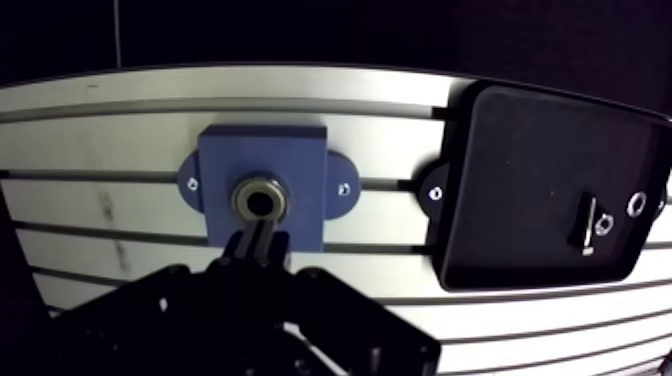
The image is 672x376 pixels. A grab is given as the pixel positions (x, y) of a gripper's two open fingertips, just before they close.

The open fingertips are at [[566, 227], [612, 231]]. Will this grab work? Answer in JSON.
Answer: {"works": true}

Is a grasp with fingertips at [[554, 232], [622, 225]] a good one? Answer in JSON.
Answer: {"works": true}

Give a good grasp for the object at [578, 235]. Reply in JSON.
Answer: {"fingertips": [[569, 221], [615, 220]]}

